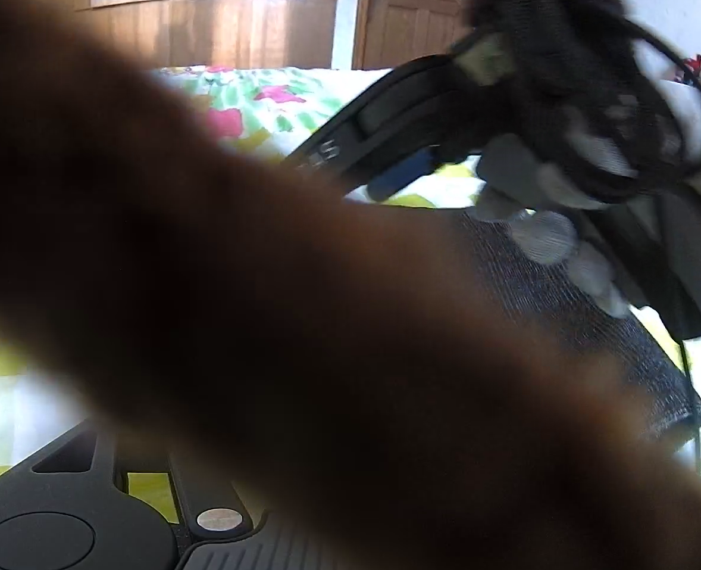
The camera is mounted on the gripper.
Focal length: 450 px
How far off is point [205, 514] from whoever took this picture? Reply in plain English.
The depth is 62 millimetres.
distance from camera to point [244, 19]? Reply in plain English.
Approximately 1873 millimetres.
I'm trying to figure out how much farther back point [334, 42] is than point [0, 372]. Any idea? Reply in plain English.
My estimate is 1991 millimetres.
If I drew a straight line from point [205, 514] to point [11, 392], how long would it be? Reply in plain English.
Roughly 200 millimetres.
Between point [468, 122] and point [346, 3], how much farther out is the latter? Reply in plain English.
Depth difference is 2276 millimetres.
